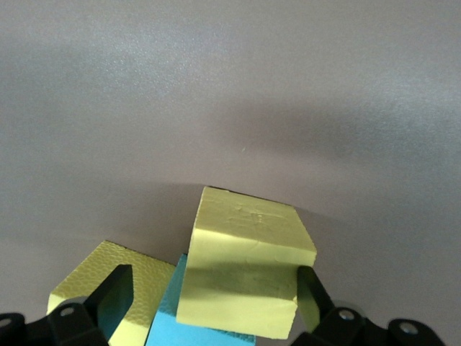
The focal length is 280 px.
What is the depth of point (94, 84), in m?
0.181
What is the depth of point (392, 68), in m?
0.164
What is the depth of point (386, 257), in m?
0.199
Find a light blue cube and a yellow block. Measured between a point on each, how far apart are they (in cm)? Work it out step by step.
Light blue cube: pixel (167, 331), depth ≈ 15.7 cm
Yellow block: pixel (250, 241), depth ≈ 13.7 cm
Gap across the image ≈ 7.2 cm
Depth gap = 15.7 − 13.7 = 2.0 cm
Total distance = √(gap across the image² + depth gap²) = √(7.2² + 2.0²) = 7.5 cm
